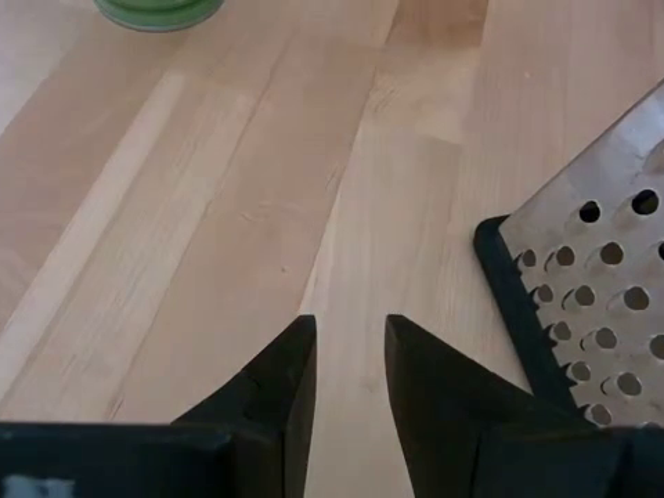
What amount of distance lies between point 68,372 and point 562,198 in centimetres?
16.6

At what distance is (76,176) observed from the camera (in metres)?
0.172

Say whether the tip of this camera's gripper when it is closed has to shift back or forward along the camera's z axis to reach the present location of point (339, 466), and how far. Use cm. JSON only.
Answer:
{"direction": "forward", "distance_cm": 3.0}

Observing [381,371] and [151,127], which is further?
[151,127]

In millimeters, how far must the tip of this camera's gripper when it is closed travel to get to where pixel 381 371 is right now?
52

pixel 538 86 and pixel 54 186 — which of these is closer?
pixel 54 186

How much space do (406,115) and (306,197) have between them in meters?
0.066

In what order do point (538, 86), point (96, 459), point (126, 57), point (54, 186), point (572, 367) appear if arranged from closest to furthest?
point (96, 459)
point (572, 367)
point (54, 186)
point (126, 57)
point (538, 86)

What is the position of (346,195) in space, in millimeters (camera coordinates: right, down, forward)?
(6, -22, 185)

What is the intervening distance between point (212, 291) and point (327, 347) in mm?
46

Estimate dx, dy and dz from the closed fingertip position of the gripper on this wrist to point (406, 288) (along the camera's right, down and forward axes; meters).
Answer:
(0.024, -0.005, 0.061)

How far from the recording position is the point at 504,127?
0.213 meters

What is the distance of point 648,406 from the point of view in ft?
0.398

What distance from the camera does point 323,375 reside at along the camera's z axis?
0.152m

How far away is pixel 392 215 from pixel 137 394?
0.115 metres

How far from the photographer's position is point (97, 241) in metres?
0.162

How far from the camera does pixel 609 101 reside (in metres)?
0.230

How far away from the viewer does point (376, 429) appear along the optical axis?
0.481 ft

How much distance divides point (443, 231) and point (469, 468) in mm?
129

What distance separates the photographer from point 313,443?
0.142 meters

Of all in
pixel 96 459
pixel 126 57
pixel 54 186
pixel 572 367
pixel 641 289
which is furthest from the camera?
pixel 126 57

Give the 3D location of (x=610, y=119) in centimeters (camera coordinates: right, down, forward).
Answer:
(13.5, -6.3, 22.5)

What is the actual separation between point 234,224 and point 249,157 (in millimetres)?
33

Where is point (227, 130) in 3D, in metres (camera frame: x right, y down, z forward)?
(-0.045, -0.051, 0.192)

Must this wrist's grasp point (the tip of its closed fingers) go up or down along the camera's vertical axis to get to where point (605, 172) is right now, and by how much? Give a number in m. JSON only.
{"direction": "up", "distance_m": 0.041}

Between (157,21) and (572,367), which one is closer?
(572,367)

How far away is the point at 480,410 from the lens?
63 millimetres
